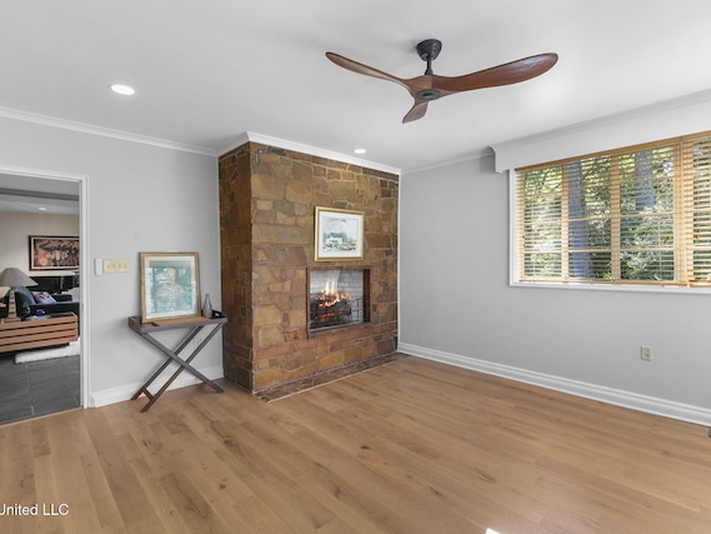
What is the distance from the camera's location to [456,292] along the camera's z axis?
4.18 metres

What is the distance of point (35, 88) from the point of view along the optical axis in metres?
2.40

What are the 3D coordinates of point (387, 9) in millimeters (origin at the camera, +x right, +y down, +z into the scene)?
(148, -1172, 1668)

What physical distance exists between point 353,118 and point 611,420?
10.1 feet

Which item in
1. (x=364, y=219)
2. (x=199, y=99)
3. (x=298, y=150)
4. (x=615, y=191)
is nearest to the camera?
(x=199, y=99)

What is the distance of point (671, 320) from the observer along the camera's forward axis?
2.82 m

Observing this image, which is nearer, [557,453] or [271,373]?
[557,453]

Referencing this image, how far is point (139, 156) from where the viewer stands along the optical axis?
11.0ft

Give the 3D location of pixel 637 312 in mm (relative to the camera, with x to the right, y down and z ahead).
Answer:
(2298, 366, 2963)

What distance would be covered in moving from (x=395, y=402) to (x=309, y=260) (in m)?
1.61

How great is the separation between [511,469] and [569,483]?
0.98ft

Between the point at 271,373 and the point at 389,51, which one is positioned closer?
the point at 389,51

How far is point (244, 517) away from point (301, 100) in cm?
255

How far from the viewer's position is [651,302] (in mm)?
2900

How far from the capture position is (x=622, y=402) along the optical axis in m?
3.03

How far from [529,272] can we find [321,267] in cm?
212

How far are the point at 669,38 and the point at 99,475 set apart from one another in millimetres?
3965

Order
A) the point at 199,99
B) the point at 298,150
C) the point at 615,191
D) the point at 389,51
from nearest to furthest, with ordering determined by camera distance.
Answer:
1. the point at 389,51
2. the point at 199,99
3. the point at 615,191
4. the point at 298,150

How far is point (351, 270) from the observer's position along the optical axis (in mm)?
4415

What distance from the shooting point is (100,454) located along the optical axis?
2.38 metres

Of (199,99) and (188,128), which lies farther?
(188,128)

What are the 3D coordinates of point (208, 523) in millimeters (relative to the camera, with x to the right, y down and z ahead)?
(-706, 1227, 1762)

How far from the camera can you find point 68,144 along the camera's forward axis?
301 centimetres
